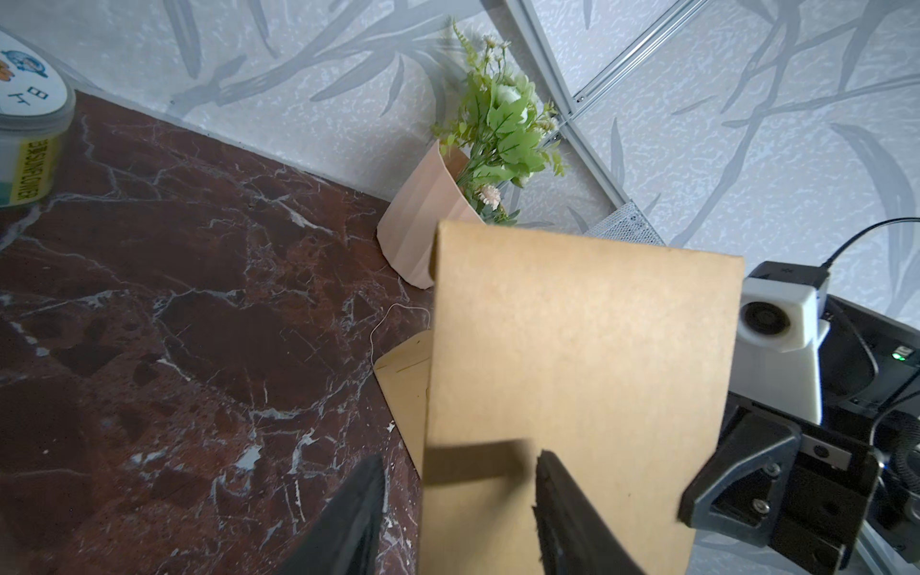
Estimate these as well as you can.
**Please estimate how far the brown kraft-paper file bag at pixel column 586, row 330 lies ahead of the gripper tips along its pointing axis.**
3.0 cm

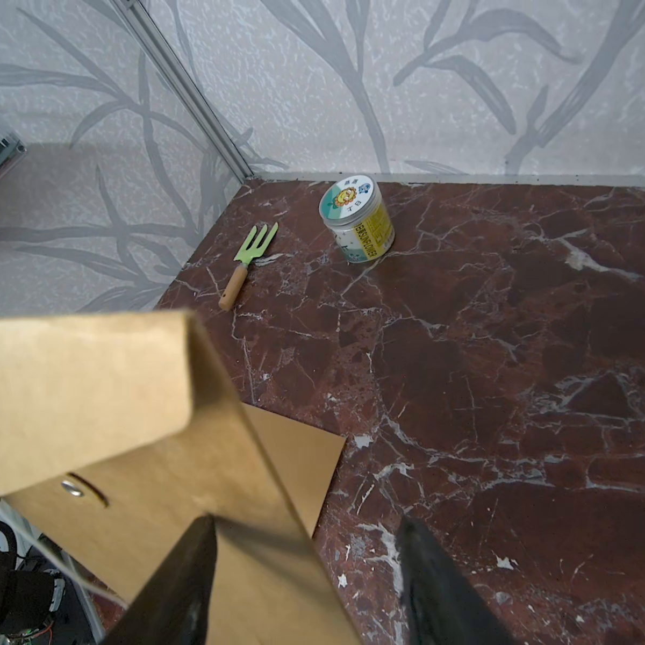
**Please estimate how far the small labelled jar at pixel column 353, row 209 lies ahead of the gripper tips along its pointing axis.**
42.3 cm

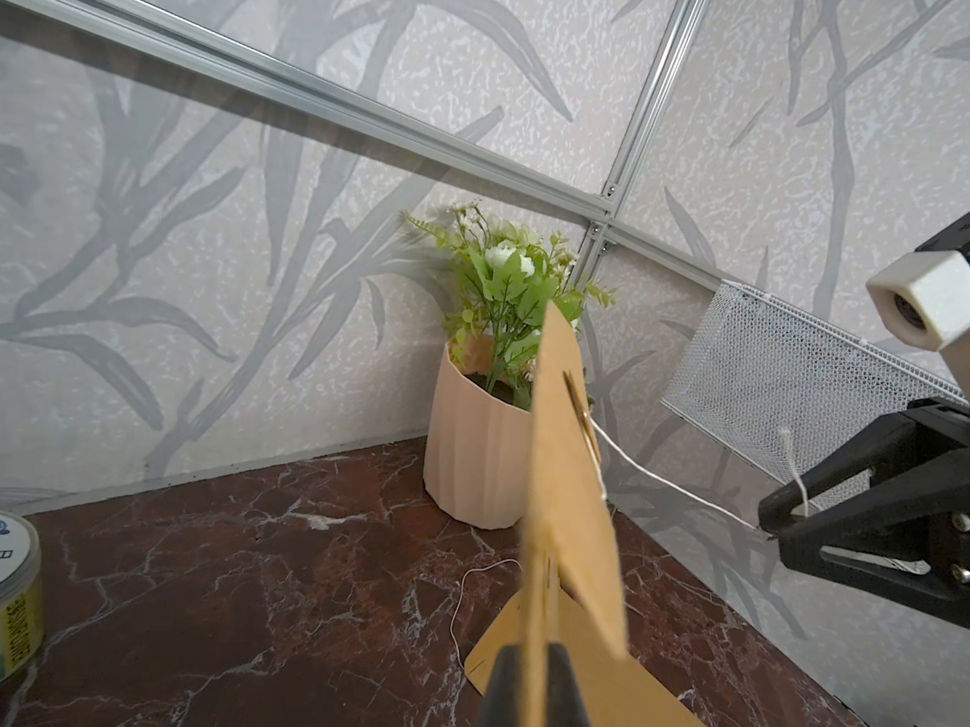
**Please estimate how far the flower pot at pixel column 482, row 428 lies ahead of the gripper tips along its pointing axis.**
40.6 cm

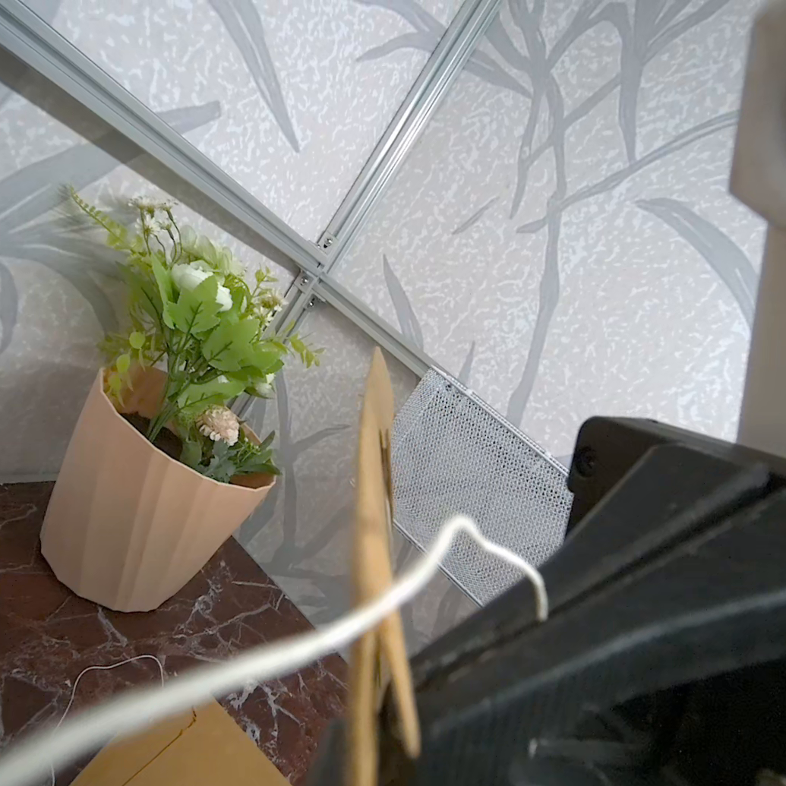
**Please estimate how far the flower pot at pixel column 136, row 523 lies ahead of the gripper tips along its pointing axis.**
32.8 cm

